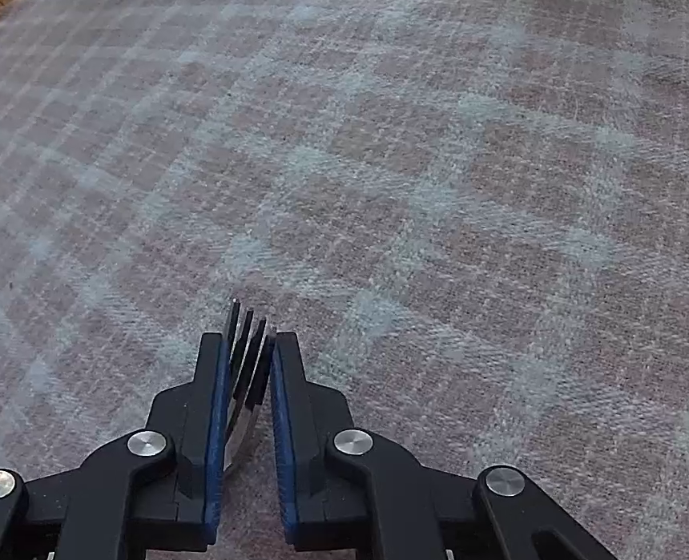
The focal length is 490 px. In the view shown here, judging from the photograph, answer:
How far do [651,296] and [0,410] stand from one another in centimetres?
22.5

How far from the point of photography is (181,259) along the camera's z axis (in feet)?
0.535

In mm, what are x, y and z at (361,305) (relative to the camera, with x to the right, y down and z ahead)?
(5, 7, 138)

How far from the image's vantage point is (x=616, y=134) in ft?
0.446

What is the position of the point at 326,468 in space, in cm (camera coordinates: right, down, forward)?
(-0.2, 3.3, 8.2)

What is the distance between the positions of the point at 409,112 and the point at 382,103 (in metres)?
0.012

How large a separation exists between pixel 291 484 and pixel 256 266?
0.285ft

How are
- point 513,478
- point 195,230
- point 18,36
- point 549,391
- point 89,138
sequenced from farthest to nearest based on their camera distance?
point 18,36
point 89,138
point 195,230
point 549,391
point 513,478

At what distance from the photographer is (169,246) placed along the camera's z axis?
0.167 m

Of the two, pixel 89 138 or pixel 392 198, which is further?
pixel 89 138

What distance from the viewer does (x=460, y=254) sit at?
0.136 meters

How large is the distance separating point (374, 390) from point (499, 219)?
0.194ft

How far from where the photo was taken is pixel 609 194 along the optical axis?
12.9 cm

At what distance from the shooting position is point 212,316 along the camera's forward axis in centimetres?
15.0

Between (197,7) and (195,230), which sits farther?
(197,7)

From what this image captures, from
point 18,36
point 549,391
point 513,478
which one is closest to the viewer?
point 513,478

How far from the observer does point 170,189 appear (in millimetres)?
180

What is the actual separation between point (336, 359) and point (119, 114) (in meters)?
0.167

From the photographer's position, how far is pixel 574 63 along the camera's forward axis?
151 mm

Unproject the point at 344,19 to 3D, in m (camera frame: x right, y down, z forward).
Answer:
(0.004, -0.113, 0.195)

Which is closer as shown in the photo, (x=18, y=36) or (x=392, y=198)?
(x=392, y=198)

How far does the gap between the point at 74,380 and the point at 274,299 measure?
7.9 cm

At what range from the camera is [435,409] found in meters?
0.120
